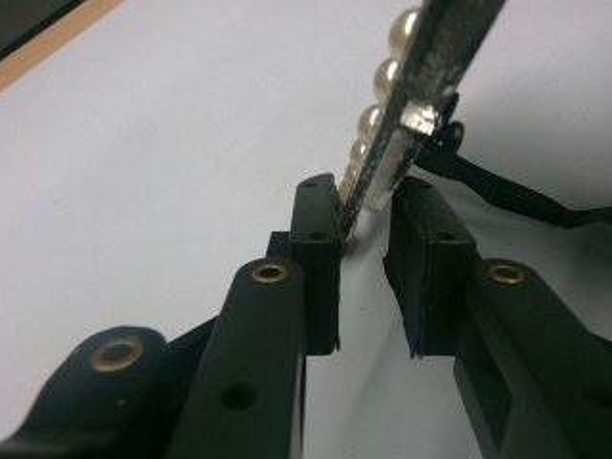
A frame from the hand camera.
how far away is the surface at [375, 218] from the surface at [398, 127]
0.087 m
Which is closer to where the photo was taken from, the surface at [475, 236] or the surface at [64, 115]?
the surface at [475, 236]
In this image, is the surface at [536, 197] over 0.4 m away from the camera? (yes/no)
no
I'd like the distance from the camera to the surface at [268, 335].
0.062 m
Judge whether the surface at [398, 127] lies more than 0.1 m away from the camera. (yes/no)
no
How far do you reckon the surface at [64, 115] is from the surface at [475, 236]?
0.240 m
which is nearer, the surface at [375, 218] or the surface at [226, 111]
the surface at [375, 218]
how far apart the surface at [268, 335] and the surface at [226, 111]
0.177 m
